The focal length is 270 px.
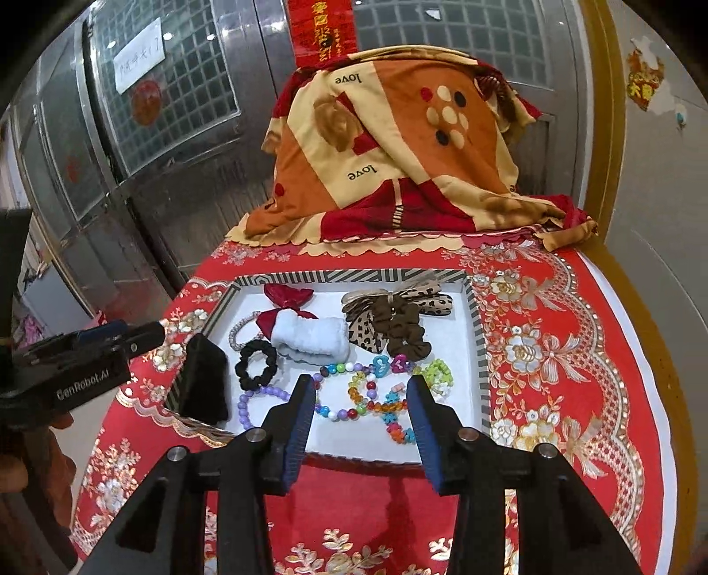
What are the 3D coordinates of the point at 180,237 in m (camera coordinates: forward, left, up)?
(0.939, 0.740, 0.319)

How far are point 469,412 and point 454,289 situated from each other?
0.537 ft

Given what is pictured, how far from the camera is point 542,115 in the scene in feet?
1.373

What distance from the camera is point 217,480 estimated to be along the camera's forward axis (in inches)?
2.41

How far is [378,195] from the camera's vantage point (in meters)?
0.490

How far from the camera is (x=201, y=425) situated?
0.741ft

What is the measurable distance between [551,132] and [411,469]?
31.04 inches

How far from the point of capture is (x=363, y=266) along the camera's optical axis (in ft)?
1.359

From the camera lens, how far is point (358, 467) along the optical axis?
211 millimetres

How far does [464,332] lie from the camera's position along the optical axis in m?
0.293

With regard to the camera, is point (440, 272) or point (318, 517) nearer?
point (318, 517)

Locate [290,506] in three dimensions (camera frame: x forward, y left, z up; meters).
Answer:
(0.191, 0.058, -0.169)

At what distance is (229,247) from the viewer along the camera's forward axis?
549 mm

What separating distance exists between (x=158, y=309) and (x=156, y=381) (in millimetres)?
1281

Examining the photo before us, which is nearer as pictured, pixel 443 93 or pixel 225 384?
pixel 225 384

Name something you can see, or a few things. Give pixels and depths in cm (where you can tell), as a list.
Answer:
- white fluffy band [312, 336]
- brown scrunchie [398, 323]: 28.5 cm
- red bow [288, 299]: 35.0 cm
- black scrunchie [255, 361]: 31.1 cm
- purple bead bracelet [248, 407]
- black pouch [206, 381]: 25.8 cm

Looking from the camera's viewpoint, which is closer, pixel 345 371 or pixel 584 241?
pixel 345 371

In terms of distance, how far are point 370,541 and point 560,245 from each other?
0.490 meters
